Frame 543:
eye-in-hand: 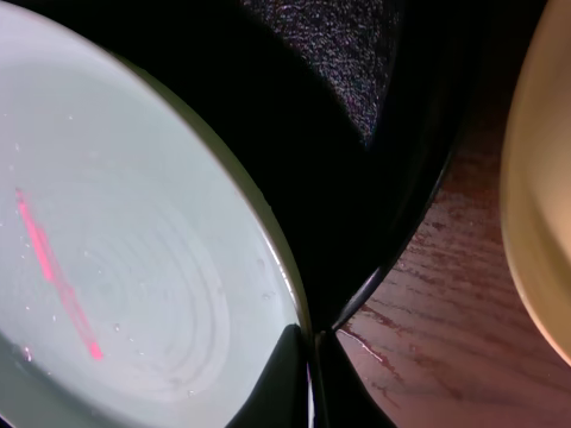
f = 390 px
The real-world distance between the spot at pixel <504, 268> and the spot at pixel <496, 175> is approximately 1.2 inches.
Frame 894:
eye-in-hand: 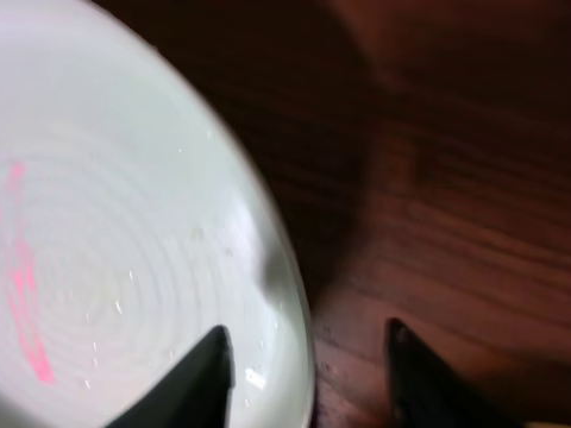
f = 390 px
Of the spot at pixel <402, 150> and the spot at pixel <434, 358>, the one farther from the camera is the spot at pixel <402, 150>.
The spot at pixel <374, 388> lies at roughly 5.9 inches from the camera.
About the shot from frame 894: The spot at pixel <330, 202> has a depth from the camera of 5.4 inches.
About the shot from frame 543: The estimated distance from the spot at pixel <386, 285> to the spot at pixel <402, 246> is 0.7 inches.
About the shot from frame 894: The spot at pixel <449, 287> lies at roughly 5.4 inches from the camera.
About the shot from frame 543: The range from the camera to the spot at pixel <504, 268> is 4.4 inches.
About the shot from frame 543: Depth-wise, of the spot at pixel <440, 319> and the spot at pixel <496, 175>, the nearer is the spot at pixel <496, 175>.
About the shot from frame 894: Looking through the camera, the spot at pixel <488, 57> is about 4.7 inches away.
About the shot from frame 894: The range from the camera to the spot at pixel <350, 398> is 6.0 inches.
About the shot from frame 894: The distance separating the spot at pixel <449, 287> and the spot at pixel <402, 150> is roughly 2.0 inches.
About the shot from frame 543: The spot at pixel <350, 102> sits 3.9 inches from the camera.
